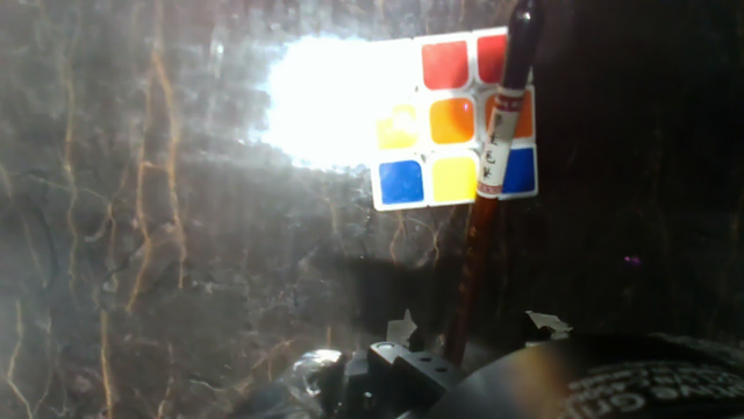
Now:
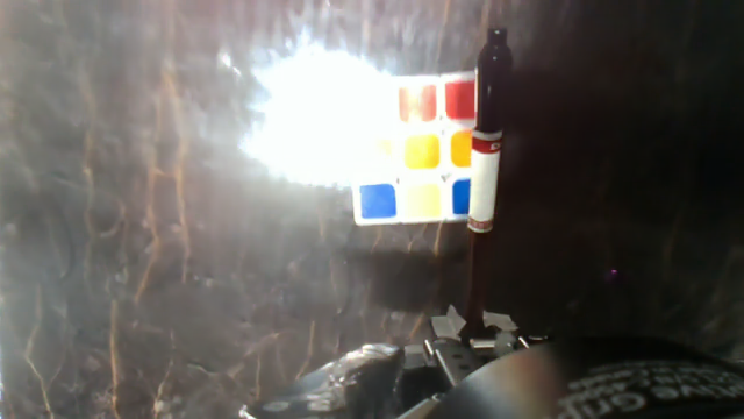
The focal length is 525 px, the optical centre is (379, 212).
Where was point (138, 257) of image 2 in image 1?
[129, 262]
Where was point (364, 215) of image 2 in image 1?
[385, 200]
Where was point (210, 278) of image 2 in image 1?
[211, 282]
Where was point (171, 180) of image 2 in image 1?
[162, 173]
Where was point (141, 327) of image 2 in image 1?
[135, 341]
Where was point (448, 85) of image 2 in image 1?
[480, 40]
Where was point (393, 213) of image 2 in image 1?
[419, 195]
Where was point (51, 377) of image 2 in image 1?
[37, 401]
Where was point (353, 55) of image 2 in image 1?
[365, 22]
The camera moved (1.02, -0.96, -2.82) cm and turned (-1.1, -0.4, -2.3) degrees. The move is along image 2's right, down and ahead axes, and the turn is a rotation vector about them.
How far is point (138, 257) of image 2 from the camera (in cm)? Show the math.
Match in image 1: (129, 262)
Lens distortion: small
With the camera's turn undone = (129, 262) rotated by (1.1, 0.4, 2.3) degrees = (132, 242)
Disparity in y = 242 - 257 = -15 px
Pixels from centre = 242 - 212 = 30 px
Depth = (focal length × move down - pixels from centre × move ahead) / disparity = (525 × (-0.96) - 30 × (-2.82)) / (-15) = (-504 - (-84.6)) / (-15) = -419.4 / (-15) = 28.0 cm
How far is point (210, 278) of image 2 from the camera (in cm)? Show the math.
Match in image 1: (211, 282)
Lens distortion: small
With the camera's turn undone = (211, 282) rotated by (1.1, 0.4, 2.3) degrees = (213, 265)
Disparity in y = 265 - 278 = -13 px
Pixels from centre = 265 - 212 = 53 px
Depth = (focal length × move down - pixels from centre × move ahead) / disparity = (525 × (-0.96) - 53 × (-2.82)) / (-13) = (-504 - (-149.46)) / (-13) = -354.54 / (-13) = 27.3 cm
